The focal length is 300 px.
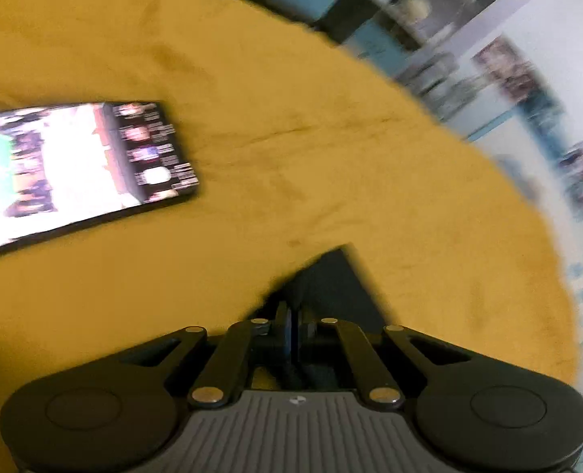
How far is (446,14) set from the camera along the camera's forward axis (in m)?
1.390

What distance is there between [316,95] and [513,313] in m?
0.662

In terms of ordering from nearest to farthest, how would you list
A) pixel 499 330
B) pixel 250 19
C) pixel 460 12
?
pixel 250 19
pixel 499 330
pixel 460 12

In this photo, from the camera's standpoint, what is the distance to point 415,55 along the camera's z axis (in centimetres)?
144.1

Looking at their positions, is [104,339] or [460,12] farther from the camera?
[460,12]

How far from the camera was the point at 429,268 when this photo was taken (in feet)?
1.167

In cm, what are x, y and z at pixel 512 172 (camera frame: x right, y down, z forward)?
(105.3, -31.1, 114.9)

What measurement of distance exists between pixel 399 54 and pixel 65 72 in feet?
6.116

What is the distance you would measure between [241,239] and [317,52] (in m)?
0.328

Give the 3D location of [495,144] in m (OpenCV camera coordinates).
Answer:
(1.261, -0.580, 1.518)

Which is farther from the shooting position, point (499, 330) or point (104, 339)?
point (499, 330)

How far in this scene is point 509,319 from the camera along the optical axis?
0.539m

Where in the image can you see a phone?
(73, 168)

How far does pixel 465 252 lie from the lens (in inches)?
18.41

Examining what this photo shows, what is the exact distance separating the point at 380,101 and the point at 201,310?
45.3 cm

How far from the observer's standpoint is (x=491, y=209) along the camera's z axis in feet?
2.599

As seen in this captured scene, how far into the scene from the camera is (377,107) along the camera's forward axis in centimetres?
45.0

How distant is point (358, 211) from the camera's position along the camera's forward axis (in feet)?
1.004
